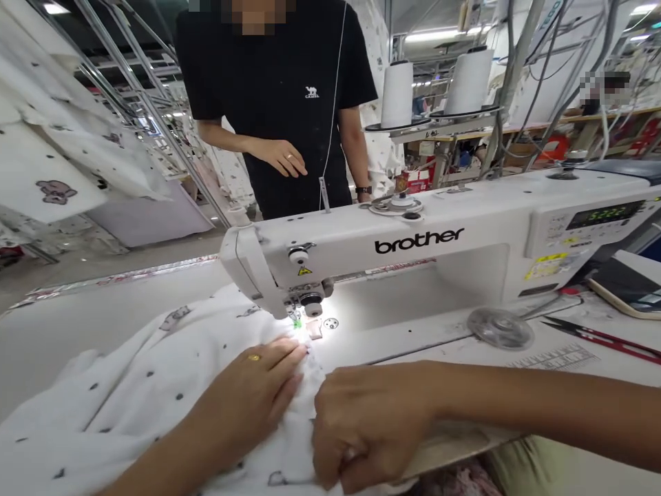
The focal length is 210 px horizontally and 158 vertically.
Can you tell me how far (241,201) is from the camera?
7.304 feet

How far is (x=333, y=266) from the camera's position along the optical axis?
208 millimetres

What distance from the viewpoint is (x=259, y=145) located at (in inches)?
20.60

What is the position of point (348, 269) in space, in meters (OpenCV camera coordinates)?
(0.017, 0.028, 0.213)

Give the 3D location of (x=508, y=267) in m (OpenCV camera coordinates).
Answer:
(0.220, 0.032, 0.268)

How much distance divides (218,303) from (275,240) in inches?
9.68

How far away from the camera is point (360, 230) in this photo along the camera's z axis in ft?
0.638

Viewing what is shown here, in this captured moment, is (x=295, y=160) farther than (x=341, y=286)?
Yes

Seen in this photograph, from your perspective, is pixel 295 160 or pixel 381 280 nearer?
pixel 381 280

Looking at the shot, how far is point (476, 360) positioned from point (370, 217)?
262 millimetres

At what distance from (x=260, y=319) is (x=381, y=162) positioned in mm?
842

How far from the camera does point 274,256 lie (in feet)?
0.614

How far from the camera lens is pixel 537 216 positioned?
21.1 cm

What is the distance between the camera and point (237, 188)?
2033 mm

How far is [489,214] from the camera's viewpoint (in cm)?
20.7

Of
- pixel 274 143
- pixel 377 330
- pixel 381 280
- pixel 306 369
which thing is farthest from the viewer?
pixel 274 143

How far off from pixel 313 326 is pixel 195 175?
2410 mm

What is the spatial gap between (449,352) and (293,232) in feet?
0.907

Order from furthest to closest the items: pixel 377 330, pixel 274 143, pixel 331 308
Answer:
pixel 274 143 > pixel 331 308 > pixel 377 330

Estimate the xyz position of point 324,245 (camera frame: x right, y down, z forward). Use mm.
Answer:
(-5, -3, 193)

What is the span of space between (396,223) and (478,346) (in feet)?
0.806

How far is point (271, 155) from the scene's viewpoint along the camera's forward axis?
0.513m

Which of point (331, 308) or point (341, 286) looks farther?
point (341, 286)
